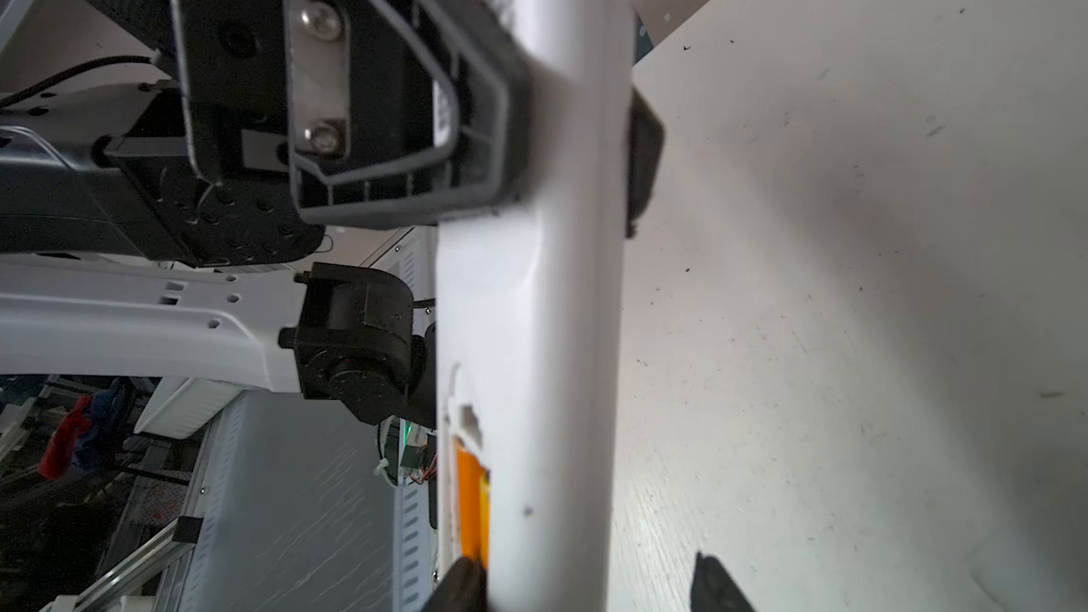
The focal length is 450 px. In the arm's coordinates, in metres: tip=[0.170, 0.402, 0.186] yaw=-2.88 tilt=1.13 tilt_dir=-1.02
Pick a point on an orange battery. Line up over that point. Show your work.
Orange battery: at (471, 503)
Where the gripper would land: (583, 578)
Error right in the picture ≈ -0.011 m
Error up in the picture ≈ 0.011 m
Picture right, in the arm's axes = (cos(yaw), sin(yaw)) = (cos(-2.88), sin(-2.88)) = (-0.966, -0.259)
Picture up, in the arm's axes = (-sin(yaw), cos(yaw)) = (0.259, -0.966)
Move = error right × picture right + error up × picture up = -0.011 × (-0.966, -0.259) + 0.011 × (0.259, -0.966) = (0.013, -0.008) m
Goal = tip + move = (0.170, 0.402) + (0.013, -0.008) = (0.183, 0.394) m
Distance to move = √(0.013² + (-0.008)²) = 0.015 m
Lined up to begin with (within 0.02 m)? 0.015 < 0.02, so yes
